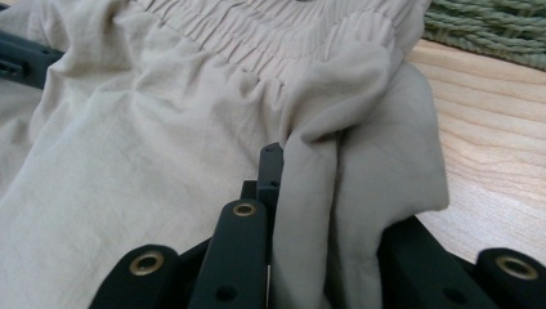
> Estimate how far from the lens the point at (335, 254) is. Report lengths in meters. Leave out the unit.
0.067
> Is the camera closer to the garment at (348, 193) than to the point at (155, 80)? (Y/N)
Y
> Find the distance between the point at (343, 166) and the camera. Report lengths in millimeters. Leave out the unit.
68
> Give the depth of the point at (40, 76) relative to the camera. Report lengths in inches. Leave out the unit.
5.3
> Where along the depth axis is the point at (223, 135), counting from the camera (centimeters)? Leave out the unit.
10.7
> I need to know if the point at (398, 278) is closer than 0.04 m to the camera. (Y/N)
N
